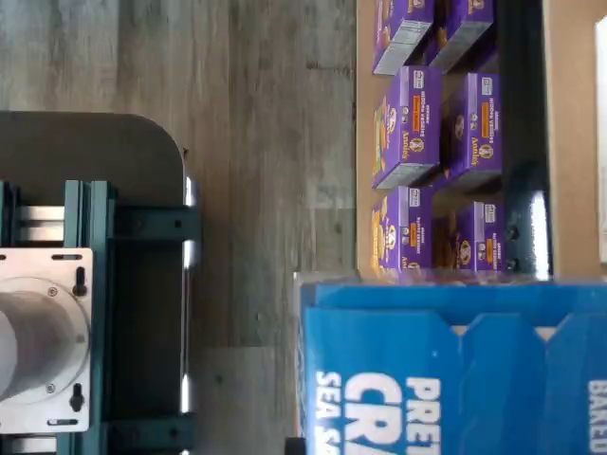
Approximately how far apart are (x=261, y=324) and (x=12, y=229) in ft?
1.529

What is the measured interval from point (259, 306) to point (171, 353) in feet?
1.144

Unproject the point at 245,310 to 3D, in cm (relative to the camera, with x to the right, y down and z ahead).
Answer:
(-11.6, 12.7, 100.0)

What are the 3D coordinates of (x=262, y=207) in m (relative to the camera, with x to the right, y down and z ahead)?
(-0.088, -0.055, 1.022)

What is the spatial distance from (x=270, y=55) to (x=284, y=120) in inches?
4.92

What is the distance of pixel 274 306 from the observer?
1005 millimetres

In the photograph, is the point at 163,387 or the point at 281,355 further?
the point at 281,355

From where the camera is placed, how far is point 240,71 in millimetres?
1046

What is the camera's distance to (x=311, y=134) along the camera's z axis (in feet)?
3.429

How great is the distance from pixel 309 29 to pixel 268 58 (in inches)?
3.73

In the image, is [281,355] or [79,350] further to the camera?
[281,355]

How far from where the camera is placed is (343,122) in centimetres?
105.2

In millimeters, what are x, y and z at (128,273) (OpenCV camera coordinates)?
(-212, 41, 664)

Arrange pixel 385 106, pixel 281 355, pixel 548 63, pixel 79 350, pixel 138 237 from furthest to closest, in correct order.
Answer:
1. pixel 281 355
2. pixel 385 106
3. pixel 138 237
4. pixel 79 350
5. pixel 548 63

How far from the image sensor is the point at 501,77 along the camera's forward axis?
38.9cm

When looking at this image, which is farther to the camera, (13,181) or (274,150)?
(274,150)

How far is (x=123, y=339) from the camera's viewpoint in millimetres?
655

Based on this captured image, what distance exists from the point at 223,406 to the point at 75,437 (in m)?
0.414

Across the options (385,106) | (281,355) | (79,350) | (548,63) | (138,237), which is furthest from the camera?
(281,355)

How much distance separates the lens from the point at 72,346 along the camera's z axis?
1.881 ft

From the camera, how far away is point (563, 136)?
32.3 centimetres

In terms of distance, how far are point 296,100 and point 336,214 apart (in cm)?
22.2

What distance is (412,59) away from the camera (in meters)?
0.971
